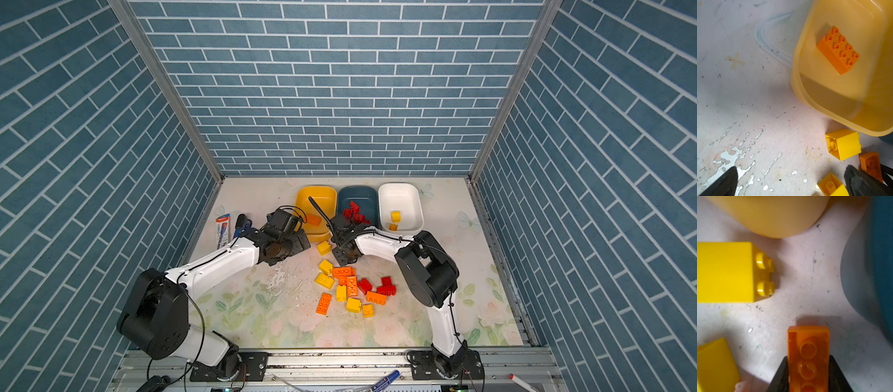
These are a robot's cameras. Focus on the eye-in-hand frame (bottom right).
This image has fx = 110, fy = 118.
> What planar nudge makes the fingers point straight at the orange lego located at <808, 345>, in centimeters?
0.3cm to the right and 2.3cm up
